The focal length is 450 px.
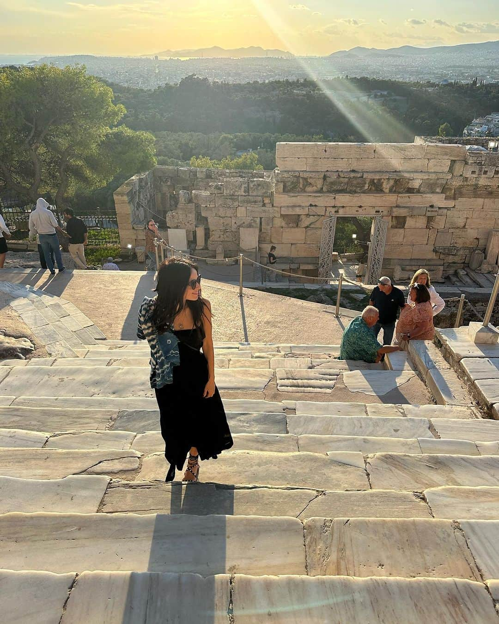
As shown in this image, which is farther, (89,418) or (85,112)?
(85,112)

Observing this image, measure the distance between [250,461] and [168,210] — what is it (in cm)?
1746

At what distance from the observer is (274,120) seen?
5641 cm

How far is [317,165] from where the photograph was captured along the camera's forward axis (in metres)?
14.0

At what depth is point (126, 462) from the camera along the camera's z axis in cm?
326

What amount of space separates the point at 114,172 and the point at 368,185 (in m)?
13.2

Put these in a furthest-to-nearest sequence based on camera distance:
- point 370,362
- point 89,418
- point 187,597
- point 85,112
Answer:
point 85,112
point 370,362
point 89,418
point 187,597

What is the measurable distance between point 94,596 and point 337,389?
382 cm

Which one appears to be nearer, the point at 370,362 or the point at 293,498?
the point at 293,498

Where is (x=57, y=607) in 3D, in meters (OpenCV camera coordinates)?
(-0.84, 1.28, 1.96)

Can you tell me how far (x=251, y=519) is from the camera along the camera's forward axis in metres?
2.53

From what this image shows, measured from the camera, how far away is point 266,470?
3178mm

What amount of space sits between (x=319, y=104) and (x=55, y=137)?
44.1 meters

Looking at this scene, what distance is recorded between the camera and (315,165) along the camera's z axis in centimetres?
1396

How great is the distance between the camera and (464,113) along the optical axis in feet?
195

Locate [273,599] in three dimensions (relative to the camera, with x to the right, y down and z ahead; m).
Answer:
(0.11, 1.28, 2.01)

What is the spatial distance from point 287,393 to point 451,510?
2686 mm

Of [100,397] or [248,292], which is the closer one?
[100,397]

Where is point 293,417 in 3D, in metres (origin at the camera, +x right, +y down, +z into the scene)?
(0.41, 0.99, 4.23)

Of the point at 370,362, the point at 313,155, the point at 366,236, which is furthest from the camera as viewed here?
the point at 366,236

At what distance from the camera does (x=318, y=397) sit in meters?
5.30

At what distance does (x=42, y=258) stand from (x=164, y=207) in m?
10.3

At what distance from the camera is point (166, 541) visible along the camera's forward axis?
7.90ft
